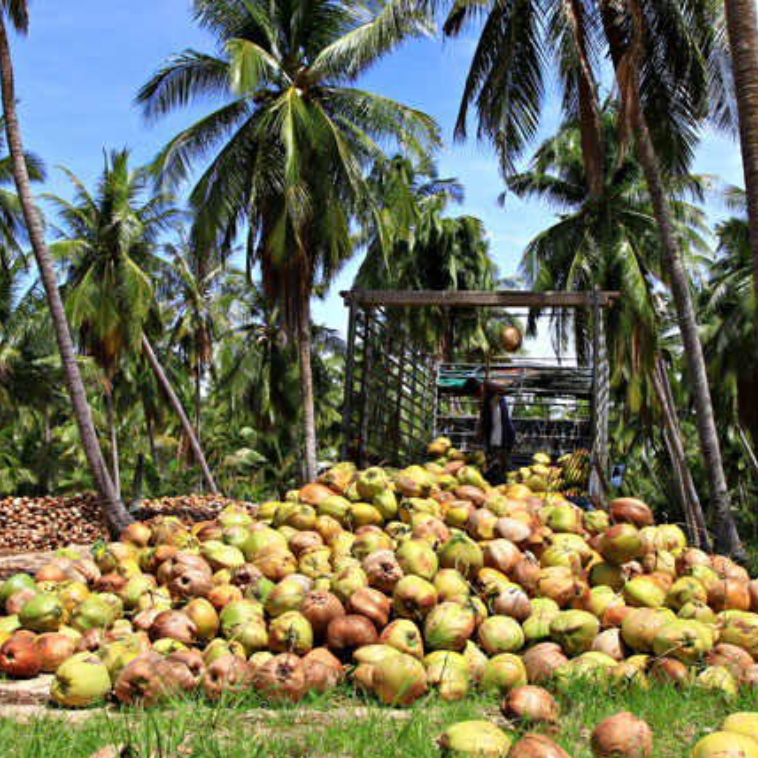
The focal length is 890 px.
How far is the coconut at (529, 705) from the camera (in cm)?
334.8
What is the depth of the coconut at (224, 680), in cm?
369.9
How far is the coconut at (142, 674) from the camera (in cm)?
360.2
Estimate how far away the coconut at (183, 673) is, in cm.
376.7
